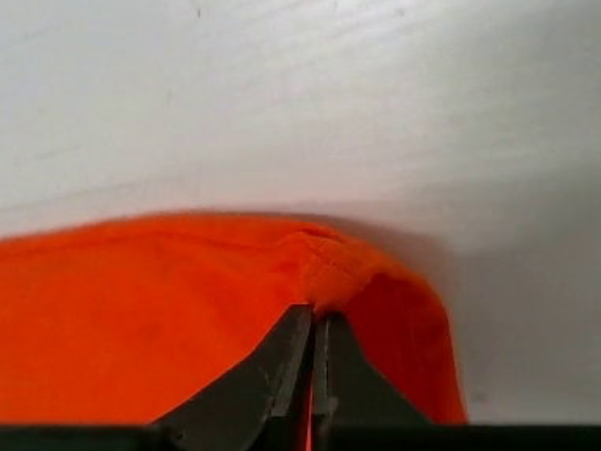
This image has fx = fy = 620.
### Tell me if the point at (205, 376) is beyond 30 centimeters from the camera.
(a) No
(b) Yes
(a)

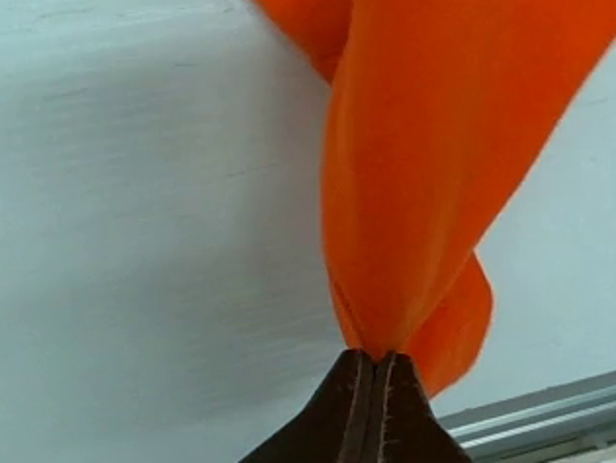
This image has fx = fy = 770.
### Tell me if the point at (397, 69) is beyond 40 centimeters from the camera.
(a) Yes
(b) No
(b)

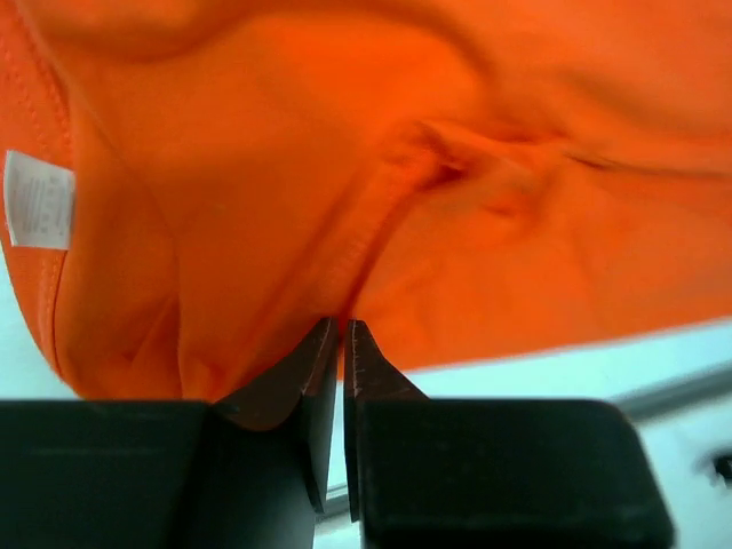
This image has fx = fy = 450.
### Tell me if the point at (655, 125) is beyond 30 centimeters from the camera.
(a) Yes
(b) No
(b)

